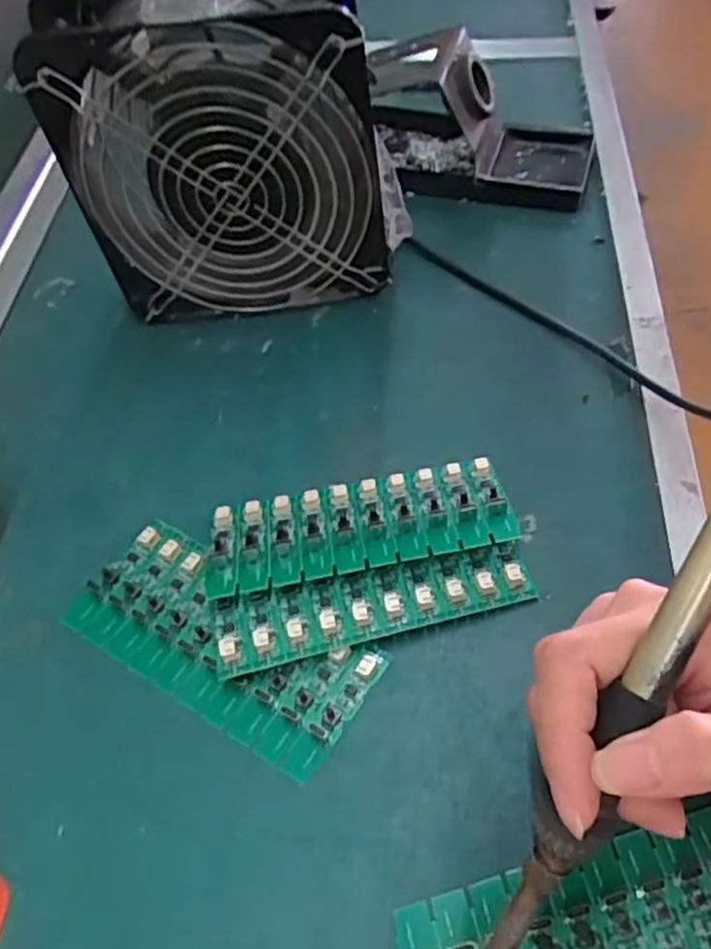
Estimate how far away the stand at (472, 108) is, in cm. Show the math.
Opposite edges: (387, 132), (591, 134)
Physical size ≈ 13.7 cm
Apparent size = √((591 - 387)² + (134 - 132)²) = 204 px
Focal length ≈ 720 px
Depth = focal length × physical size / apparent size = 720 × 13.7 / 204 = 48.4 cm
